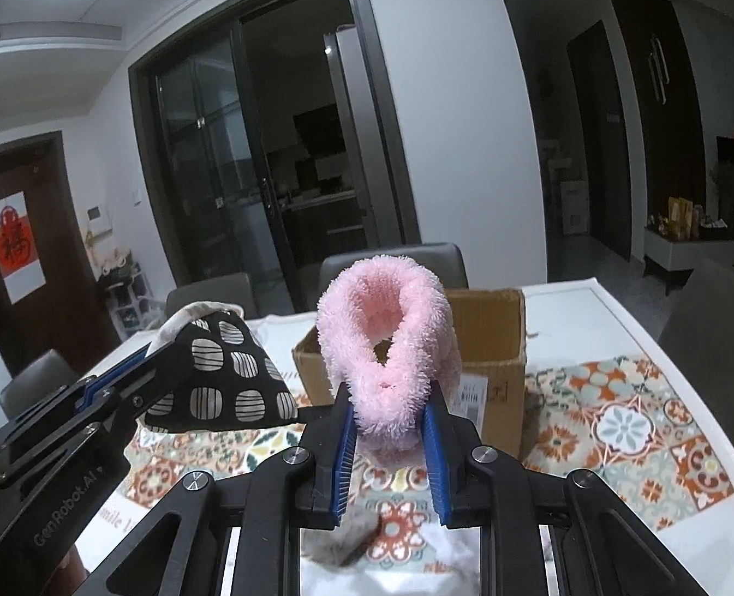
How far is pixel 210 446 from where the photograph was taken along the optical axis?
443 mm

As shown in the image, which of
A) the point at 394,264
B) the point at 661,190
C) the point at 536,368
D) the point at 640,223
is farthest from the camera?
the point at 640,223

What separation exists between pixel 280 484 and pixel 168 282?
232.3cm

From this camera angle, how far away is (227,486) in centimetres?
6.7

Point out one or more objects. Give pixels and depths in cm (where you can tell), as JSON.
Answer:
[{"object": "fluffy pink headband", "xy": [388, 325]}, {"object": "open cardboard box", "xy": [492, 342], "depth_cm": 39.9}]

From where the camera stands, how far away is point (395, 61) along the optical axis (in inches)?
47.41

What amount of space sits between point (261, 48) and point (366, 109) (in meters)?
1.787

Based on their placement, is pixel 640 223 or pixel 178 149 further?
pixel 640 223

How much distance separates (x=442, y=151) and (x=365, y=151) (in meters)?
0.424

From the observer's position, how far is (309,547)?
0.793 feet

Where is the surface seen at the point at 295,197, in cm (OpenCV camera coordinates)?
(-85.1, -118.0, 379.3)

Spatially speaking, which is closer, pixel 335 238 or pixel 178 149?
pixel 178 149

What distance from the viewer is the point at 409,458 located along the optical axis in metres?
0.112

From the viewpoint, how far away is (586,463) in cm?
27.5

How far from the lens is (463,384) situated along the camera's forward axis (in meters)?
0.271

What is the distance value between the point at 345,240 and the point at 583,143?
2816 mm

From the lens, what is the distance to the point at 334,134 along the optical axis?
3.399 m

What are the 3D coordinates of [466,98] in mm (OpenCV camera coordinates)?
(413, -856, 1213)
